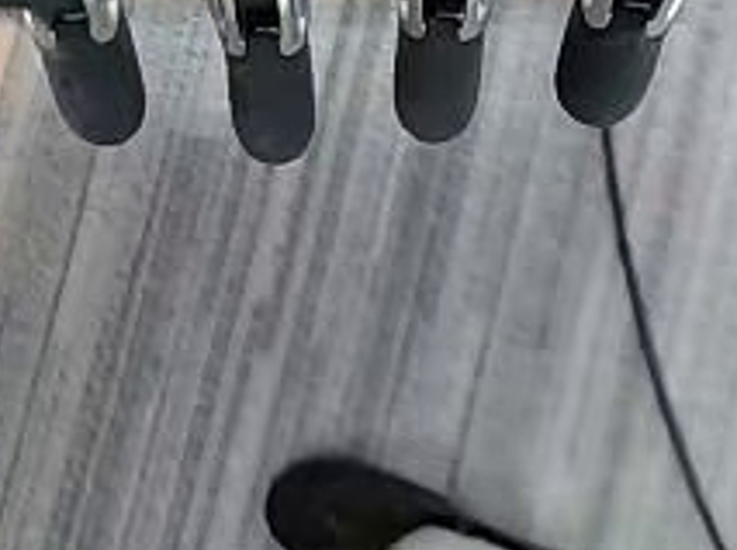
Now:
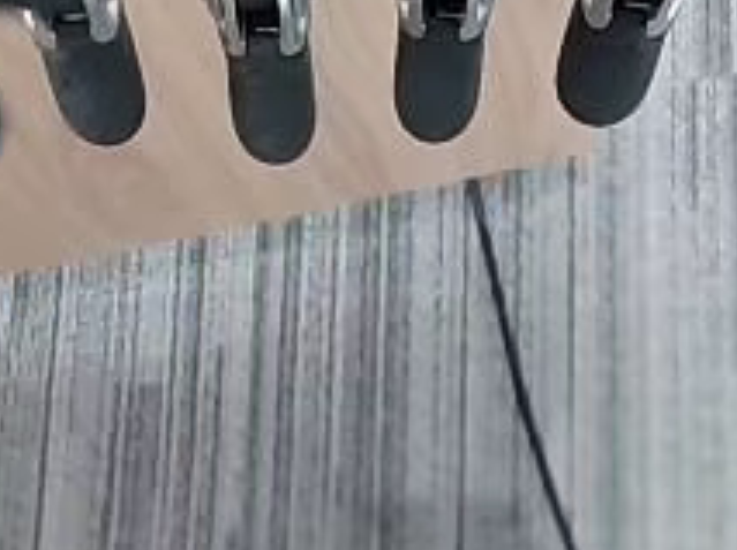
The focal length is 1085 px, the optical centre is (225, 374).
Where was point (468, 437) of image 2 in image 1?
[513, 254]
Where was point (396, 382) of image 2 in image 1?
[453, 190]
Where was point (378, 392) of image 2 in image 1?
[433, 197]
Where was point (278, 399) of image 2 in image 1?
[332, 185]
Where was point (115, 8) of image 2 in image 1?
on the gripper
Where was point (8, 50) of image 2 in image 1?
out of view
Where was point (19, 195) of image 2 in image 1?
out of view
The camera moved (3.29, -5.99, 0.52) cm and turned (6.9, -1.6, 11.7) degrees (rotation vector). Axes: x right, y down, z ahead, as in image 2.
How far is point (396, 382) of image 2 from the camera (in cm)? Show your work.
Match in image 1: (453, 190)
Lens distortion: small
Without the rotation = (453, 190) rotated by (-6.9, 1.6, -11.7) degrees = (452, 276)
Parallax in y = 276 − 382 = -106 px
Pixels from centre = 276 − 374 = -98 px
Depth = (focal length × move down − pixels from centre × move ahead) / parallax = (1085 × (-5.99) − (-98) × 0.52) / (-106) = (-6499.15 − (-50.96)) / (-106) = -6448.19 / (-106) = 60.8 cm
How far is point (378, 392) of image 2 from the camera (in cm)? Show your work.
Match in image 1: (433, 197)
Lens distortion: small
Without the rotation = (433, 197) rotated by (-6.9, 1.6, -11.7) degrees = (434, 287)
Parallax in y = 287 − 392 = -105 px
Pixels from centre = 287 − 374 = -87 px
Depth = (focal length × move down − pixels from centre × move ahead) / parallax = (1085 × (-5.99) − (-87) × 0.52) / (-105) = (-6499.15 − (-45.24)) / (-105) = -6453.91 / (-105) = 61.5 cm
